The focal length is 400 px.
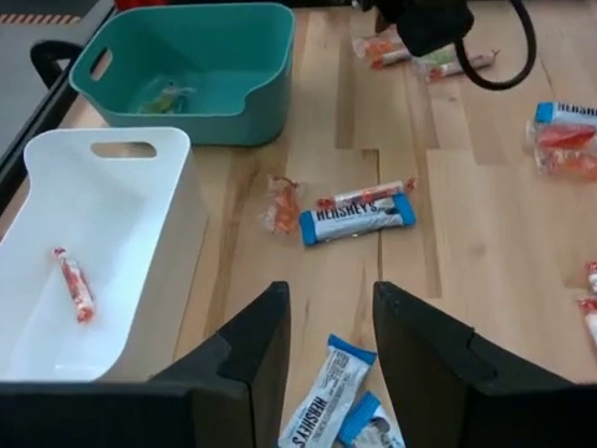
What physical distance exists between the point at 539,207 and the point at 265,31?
0.318m

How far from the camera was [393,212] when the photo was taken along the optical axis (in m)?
0.332

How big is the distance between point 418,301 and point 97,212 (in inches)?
13.60

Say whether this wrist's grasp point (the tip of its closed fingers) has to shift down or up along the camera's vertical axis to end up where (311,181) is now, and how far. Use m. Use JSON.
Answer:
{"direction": "up", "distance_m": 0.060}

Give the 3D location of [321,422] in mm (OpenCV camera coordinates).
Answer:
(14, 122, 246)

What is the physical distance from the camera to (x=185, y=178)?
0.295 meters

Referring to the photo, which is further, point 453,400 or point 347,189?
point 347,189

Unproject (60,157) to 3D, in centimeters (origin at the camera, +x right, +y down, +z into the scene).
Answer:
(-19.7, -5.5, 33.0)

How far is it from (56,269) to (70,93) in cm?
25.1

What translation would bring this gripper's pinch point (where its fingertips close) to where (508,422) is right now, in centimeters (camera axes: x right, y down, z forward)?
(1.7, 0.4, -6.0)

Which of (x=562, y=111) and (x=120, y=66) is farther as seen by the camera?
(x=120, y=66)

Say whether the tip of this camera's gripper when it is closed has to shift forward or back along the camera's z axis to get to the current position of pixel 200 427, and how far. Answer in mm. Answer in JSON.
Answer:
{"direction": "back", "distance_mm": 72}

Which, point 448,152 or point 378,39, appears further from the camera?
point 378,39

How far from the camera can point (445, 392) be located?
2.56 inches

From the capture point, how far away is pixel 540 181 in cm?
35.0

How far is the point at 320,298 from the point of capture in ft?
1.003

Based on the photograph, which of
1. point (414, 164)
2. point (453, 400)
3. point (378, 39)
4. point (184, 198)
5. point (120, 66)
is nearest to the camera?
point (453, 400)

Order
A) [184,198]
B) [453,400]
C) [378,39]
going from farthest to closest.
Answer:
1. [378,39]
2. [184,198]
3. [453,400]

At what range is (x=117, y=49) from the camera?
43.1 cm

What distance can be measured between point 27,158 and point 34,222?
50 millimetres

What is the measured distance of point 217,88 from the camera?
462 mm

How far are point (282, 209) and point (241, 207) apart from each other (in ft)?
0.126

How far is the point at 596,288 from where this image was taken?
0.283 metres

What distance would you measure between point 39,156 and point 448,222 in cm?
33.7

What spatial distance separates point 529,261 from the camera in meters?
0.307

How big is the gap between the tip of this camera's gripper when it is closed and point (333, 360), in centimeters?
17.1

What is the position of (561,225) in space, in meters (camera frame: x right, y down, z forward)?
(0.211, 0.002, 0.323)
